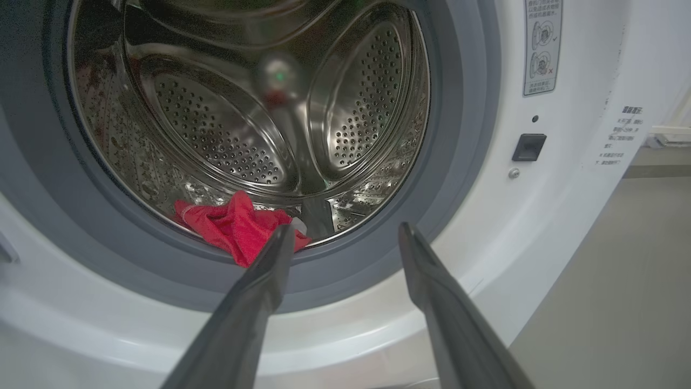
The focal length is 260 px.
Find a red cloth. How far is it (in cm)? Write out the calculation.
Pixel: (236, 227)
Opposite edges: (210, 243), (246, 194)
Size in the image = sqrt((246 - 210)^2 + (243 - 194)^2) = 61 px
Physical size: about 6.1 cm
Depth = focal length * physical size / size in the image = 260 * 6.1 / 61 = 26.0 cm
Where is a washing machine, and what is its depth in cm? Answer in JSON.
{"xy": [449, 115], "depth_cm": 18.4}
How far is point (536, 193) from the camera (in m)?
0.214
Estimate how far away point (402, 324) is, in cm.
27.6
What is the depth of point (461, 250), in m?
0.243
